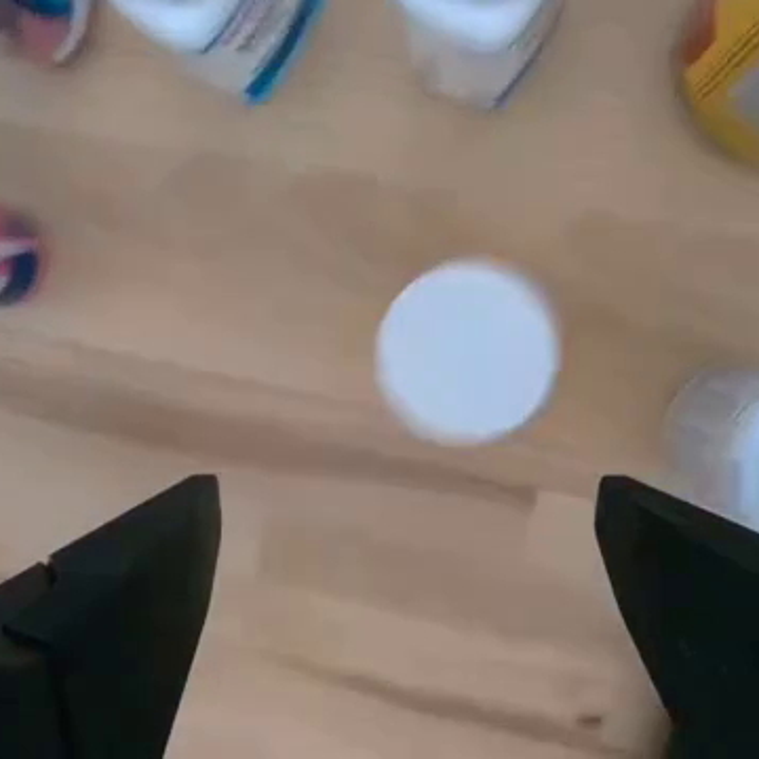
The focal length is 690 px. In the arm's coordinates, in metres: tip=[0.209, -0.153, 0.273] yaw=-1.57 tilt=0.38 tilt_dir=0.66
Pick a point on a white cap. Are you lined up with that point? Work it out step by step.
White cap: pixel (466, 351)
Going straight down, the gripper lands at: (453, 439)
Offset right in the image ≈ 0.003 m
Offset up in the image ≈ 0.022 m
Image right, in the arm's axes = (cos(yaw), sin(yaw)) = (cos(-1.57), sin(-1.57)) = (0.001, -1.000)
Image up, in the arm's axes = (-sin(yaw), cos(yaw)) = (1.000, 0.001)
Move = offset right × image right + offset up × image up = 0.003 × (0.001, -1.000) + 0.022 × (1.000, 0.001) = (0.022, -0.003) m
New position = tip + move = (0.209, -0.153) + (0.022, -0.003) = (0.231, -0.156) m
Length of the move = √(0.022² + (-0.003)²) = 0.022 m
Lined up (within 0.02 m)? 0.022 ≥ 0.02, so no
